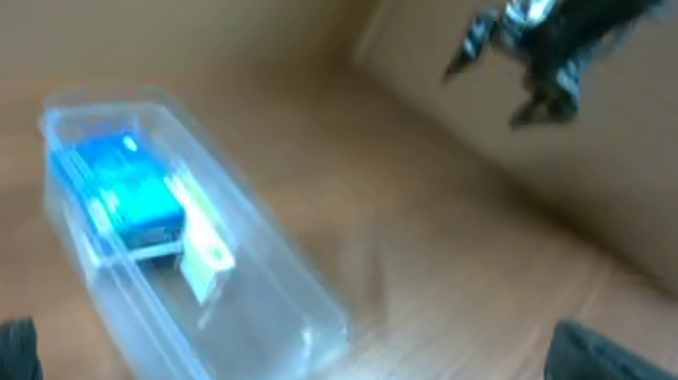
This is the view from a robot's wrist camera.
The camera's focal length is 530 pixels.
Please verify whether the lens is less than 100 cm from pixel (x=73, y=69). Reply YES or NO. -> YES
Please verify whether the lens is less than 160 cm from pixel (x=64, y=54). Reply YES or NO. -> YES
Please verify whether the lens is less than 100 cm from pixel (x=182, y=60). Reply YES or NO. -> YES
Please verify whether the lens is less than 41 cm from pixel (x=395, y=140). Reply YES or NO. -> NO
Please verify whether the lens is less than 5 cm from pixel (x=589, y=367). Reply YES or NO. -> NO
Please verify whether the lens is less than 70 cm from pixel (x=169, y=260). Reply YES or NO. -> YES
